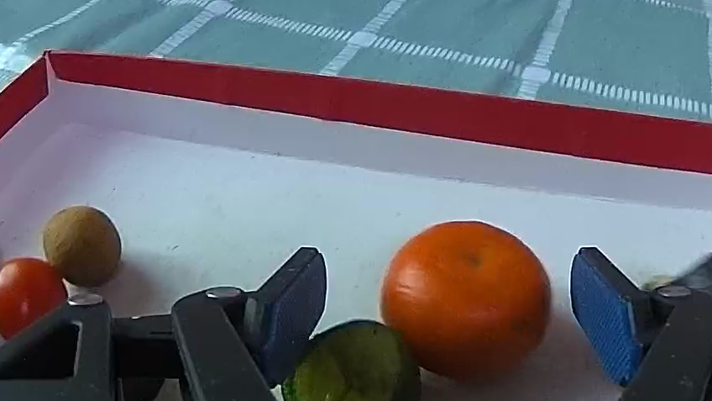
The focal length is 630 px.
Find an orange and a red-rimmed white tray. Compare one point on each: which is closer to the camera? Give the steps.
Orange: pixel (463, 287), depth ~ 15.3 cm
Red-rimmed white tray: pixel (215, 171), depth ~ 22.5 cm
Compare the depths: 15.3 < 22.5
Answer: orange
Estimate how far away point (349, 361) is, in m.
0.134
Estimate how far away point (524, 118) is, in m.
0.218
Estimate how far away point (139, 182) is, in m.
0.218
